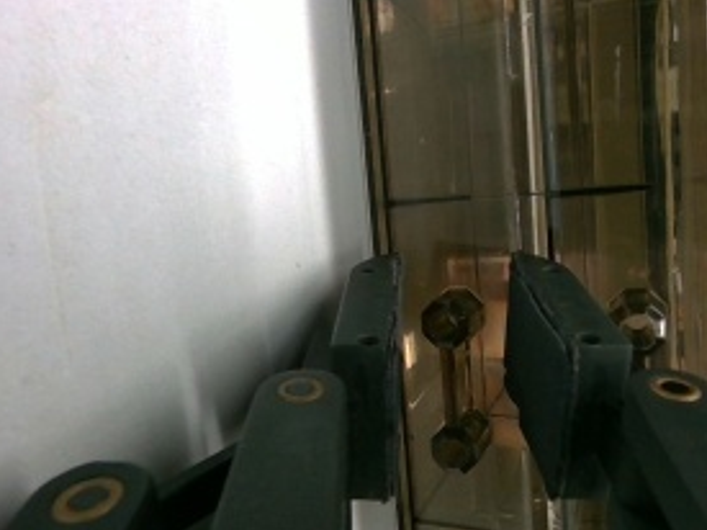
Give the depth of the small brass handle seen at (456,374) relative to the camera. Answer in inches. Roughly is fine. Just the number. 4
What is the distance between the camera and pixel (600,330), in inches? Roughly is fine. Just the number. 3
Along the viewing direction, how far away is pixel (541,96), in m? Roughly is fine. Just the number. 0.10
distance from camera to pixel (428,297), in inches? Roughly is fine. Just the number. 4
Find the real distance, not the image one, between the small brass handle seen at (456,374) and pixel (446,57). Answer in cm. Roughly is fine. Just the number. 6
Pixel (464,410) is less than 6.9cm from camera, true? no
